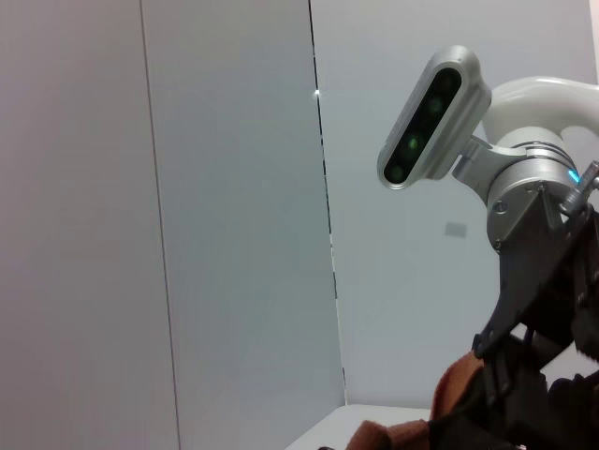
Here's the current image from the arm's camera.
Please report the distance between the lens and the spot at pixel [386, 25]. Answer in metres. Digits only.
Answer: 0.882
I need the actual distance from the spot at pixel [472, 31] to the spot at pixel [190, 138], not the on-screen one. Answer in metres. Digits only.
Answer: 0.456
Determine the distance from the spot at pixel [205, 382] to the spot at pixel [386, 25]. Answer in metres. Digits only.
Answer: 0.594
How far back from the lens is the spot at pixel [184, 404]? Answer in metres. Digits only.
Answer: 0.596
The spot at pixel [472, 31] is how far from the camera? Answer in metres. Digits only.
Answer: 0.830
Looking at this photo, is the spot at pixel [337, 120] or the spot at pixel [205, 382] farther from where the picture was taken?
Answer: spot at pixel [337, 120]
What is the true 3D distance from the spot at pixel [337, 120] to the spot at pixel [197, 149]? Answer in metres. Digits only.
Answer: 0.342
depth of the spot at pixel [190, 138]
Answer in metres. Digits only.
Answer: 0.641
